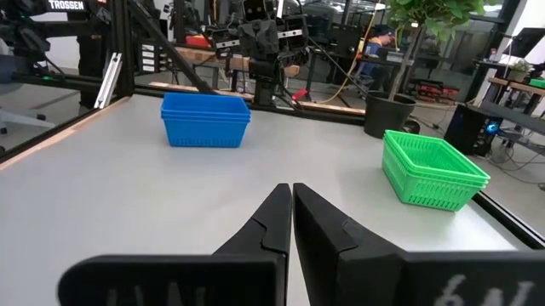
1. In a top-bottom mirrored copy of this photo, which side shows the green basket near 436,178, left or right?
Right.
2. Sorting the image centre and the green basket near 436,178 by x descending, which comes first, the centre or the object?
The object.
